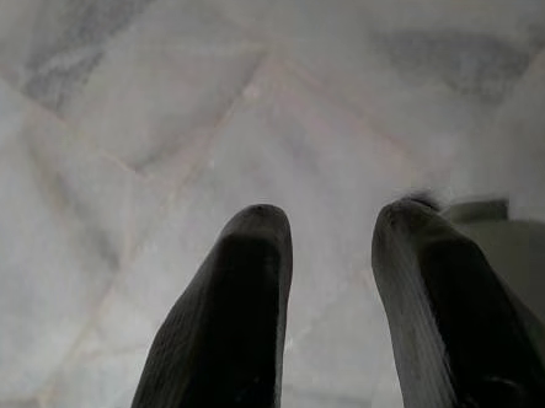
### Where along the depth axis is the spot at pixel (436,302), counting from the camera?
~2.5 inches.

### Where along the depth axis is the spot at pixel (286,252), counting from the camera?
~3.5 inches.

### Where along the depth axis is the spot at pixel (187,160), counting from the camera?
~27.1 inches.

